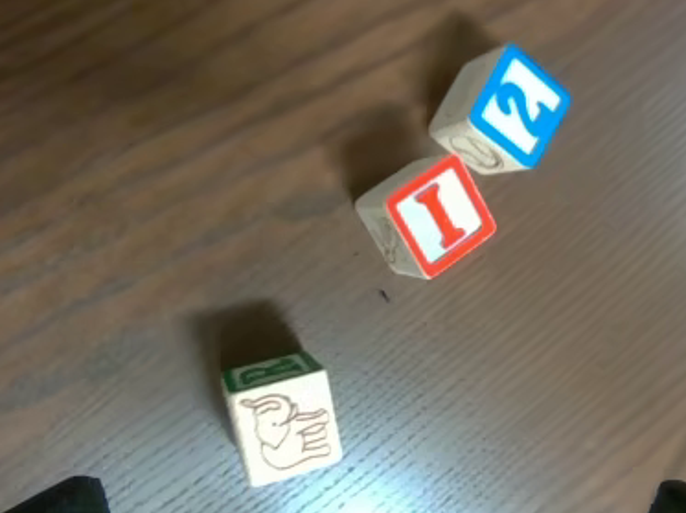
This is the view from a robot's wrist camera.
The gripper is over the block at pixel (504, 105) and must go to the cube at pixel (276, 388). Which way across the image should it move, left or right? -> Left.
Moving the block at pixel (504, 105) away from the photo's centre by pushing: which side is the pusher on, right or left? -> Left.
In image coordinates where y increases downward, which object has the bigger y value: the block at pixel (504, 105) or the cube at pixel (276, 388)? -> The cube.
